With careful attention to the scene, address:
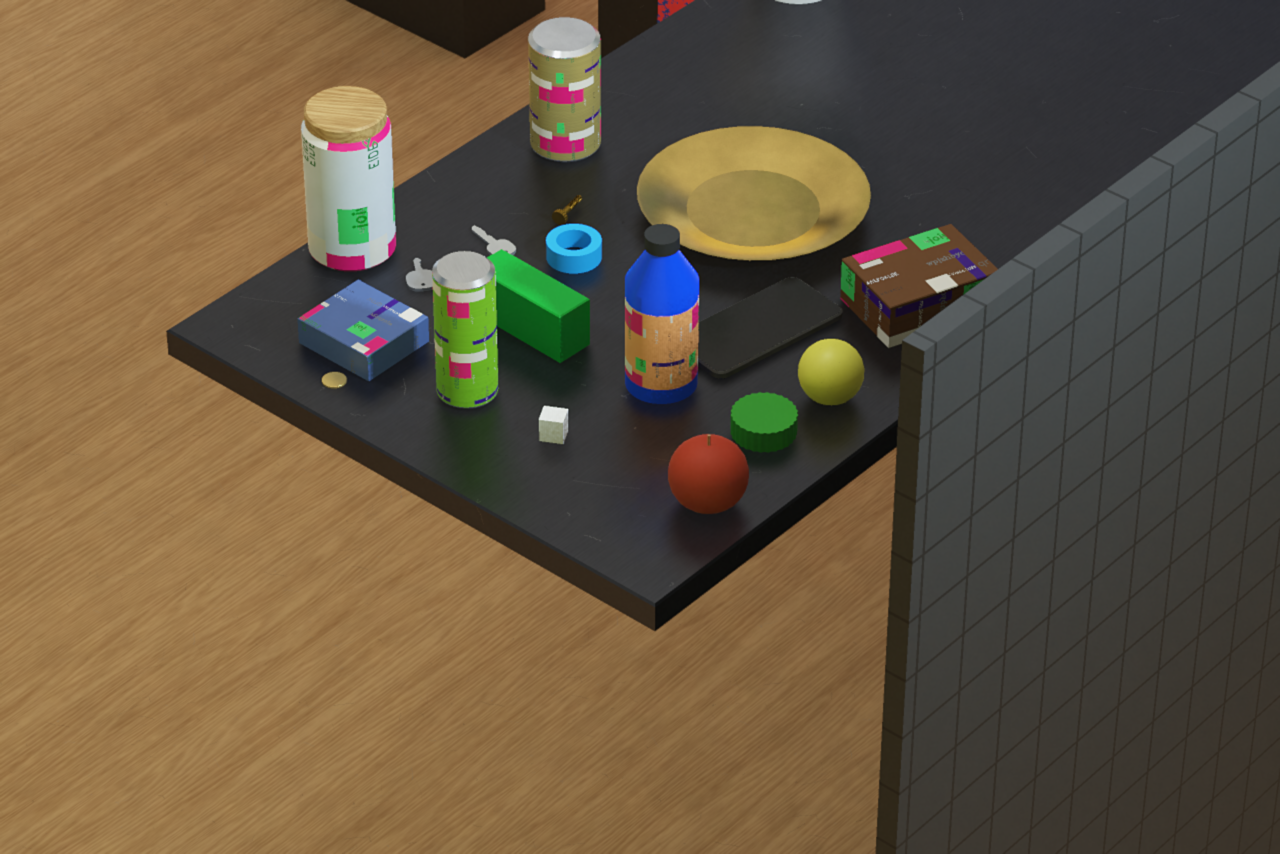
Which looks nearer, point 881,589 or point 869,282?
point 869,282

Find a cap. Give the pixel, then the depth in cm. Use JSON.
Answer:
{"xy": [764, 422], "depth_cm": 339.7}

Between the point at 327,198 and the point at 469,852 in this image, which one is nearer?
the point at 327,198

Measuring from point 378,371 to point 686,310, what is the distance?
11.10 inches

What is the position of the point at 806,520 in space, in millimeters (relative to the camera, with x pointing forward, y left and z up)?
(4721, -196, -110)

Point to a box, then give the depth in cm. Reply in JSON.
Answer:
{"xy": [363, 330], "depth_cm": 348.5}

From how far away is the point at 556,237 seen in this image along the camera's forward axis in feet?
11.84

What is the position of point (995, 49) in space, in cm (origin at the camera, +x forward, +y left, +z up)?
(388.9, -34.4, 36.5)

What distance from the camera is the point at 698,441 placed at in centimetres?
331.1

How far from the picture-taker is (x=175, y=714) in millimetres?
4455

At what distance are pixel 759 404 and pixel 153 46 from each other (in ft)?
7.54

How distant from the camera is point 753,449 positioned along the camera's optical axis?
3397 mm

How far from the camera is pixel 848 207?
143.87 inches

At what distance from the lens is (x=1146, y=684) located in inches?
134.29

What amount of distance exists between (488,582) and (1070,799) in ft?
4.47

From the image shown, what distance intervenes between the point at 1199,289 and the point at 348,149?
788 millimetres

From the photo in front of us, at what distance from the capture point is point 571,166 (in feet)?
12.24

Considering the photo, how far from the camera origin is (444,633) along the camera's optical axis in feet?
14.97

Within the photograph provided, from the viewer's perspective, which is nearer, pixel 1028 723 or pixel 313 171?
pixel 1028 723
